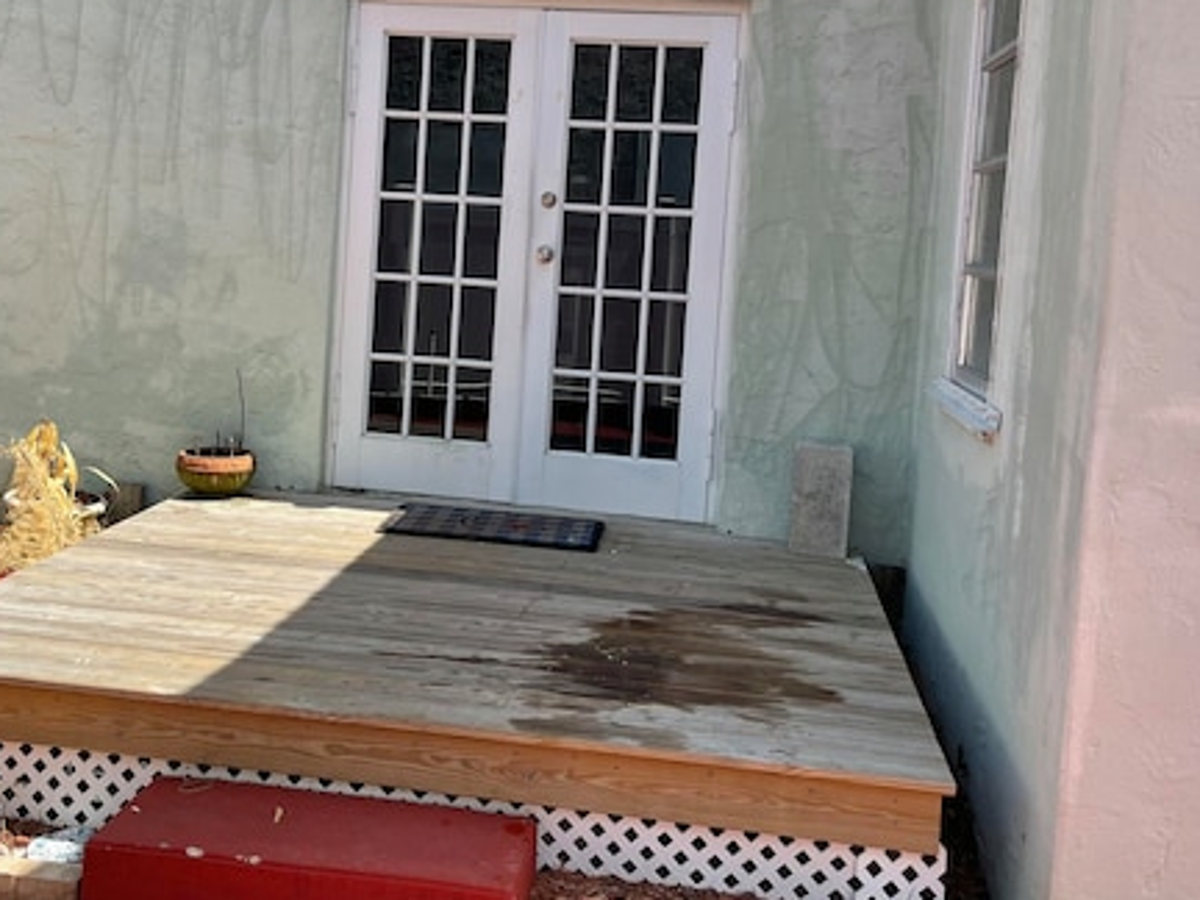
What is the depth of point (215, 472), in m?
5.195
